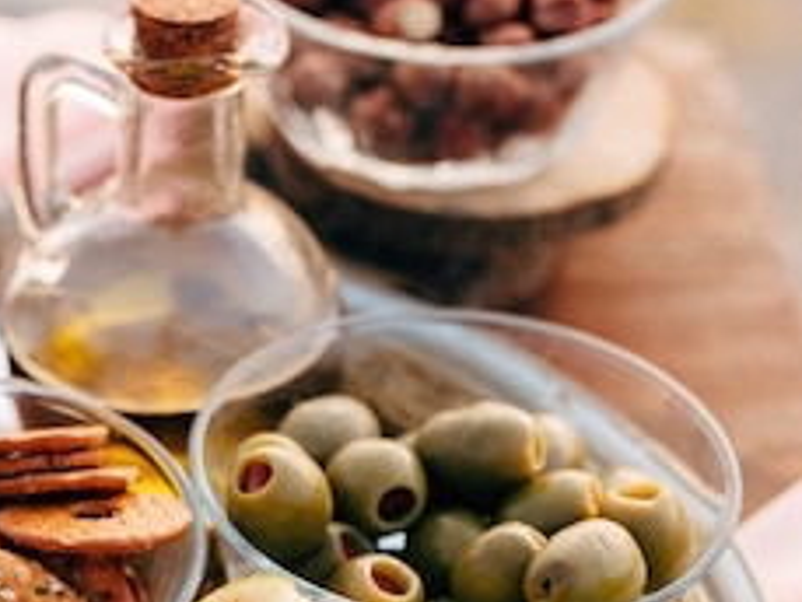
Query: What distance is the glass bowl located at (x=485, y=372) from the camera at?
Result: ~86.1 centimeters.
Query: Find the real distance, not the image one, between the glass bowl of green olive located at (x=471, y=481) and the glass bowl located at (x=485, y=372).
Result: ~6.1 centimeters.
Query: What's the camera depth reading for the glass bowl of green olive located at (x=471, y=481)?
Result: ~80.7 centimeters.
